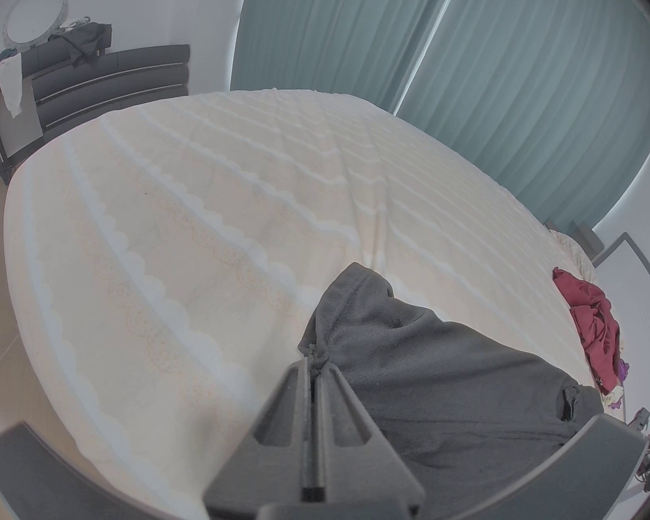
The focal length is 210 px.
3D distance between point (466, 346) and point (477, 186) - 0.731m
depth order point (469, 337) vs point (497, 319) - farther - point (497, 319)
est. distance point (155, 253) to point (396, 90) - 1.672m
